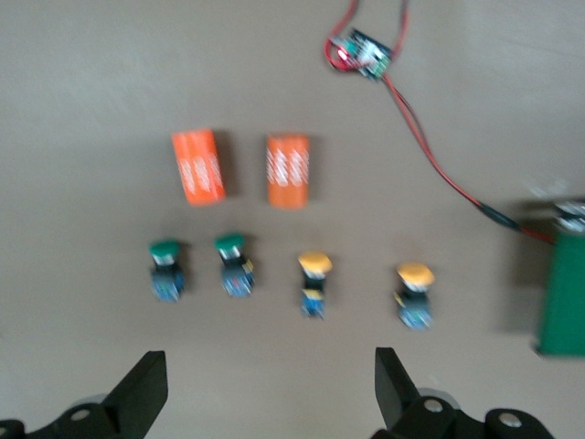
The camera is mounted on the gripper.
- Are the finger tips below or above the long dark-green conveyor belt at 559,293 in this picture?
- Below
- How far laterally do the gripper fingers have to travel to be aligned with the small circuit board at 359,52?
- Right by 7.8 cm
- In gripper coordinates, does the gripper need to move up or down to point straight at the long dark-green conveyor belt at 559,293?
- Down
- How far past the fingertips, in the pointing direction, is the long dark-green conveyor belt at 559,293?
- 21.1 cm
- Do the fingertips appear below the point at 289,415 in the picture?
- No
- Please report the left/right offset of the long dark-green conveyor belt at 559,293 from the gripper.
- Right by 29.4 cm
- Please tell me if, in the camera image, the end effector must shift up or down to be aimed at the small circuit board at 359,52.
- Up
